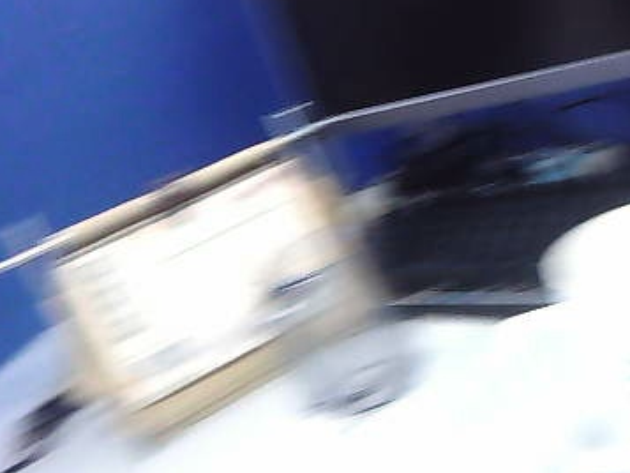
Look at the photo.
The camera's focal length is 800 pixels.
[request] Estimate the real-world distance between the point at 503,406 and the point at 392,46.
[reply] 27.3 cm.
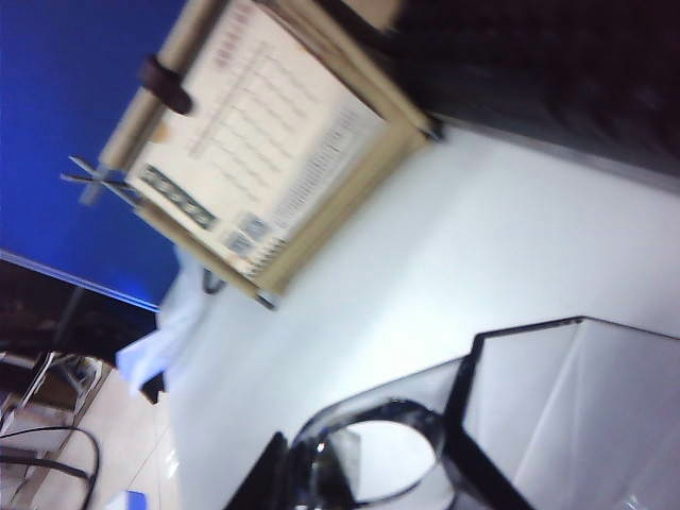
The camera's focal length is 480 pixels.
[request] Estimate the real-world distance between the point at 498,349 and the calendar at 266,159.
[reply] 19.5 cm.
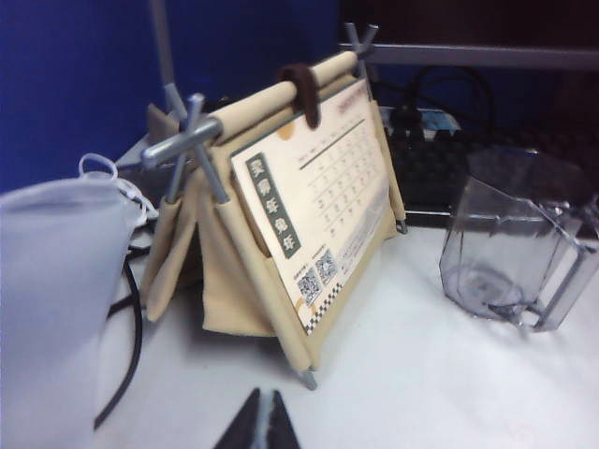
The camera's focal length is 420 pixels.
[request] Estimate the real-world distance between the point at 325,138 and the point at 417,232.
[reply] 15.3 cm.
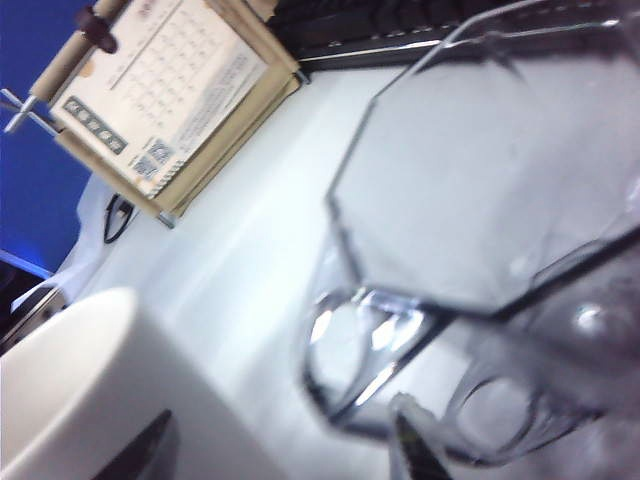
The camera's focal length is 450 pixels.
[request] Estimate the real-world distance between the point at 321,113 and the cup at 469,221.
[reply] 18.3 cm.
